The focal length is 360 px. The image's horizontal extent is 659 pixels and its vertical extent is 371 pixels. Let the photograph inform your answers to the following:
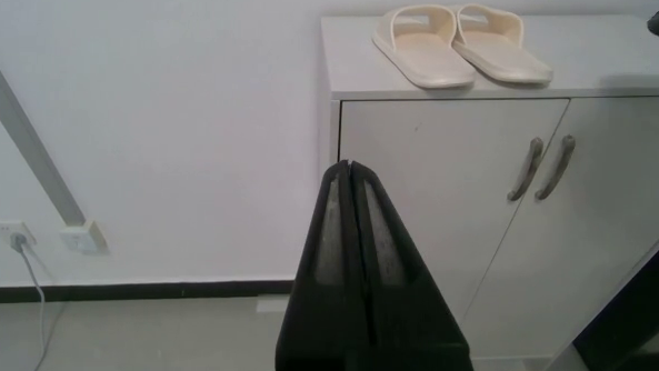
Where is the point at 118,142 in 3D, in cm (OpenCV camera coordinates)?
(-44.5, -9.0, 74.0)

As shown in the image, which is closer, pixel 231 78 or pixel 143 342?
pixel 231 78

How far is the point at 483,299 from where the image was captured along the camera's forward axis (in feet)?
2.254

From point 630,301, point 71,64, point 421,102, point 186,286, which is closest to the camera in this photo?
point 421,102

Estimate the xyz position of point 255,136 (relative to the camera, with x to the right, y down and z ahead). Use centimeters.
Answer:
(-15.8, -10.4, 75.5)

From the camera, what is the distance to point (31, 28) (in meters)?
0.599

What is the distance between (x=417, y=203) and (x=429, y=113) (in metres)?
0.141

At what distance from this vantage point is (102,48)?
2.061 feet

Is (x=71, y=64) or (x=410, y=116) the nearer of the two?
(x=410, y=116)

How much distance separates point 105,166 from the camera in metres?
0.770

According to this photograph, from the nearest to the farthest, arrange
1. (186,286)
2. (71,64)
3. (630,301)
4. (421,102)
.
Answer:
(421,102), (71,64), (630,301), (186,286)

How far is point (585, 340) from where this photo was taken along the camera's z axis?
0.993m

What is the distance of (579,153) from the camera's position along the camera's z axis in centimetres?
48.1

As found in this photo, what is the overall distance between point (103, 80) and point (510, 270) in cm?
81.8

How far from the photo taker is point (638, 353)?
33.96 inches

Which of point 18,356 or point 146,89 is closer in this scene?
point 146,89

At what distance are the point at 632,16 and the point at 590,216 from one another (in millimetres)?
419

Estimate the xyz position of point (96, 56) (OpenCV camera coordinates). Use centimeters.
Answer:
(-42.3, -23.5, 63.4)

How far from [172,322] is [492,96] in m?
1.001

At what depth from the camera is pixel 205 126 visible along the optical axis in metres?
0.735

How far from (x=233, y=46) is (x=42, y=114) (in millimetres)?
412

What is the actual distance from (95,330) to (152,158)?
582mm

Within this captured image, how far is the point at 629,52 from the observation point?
517 millimetres
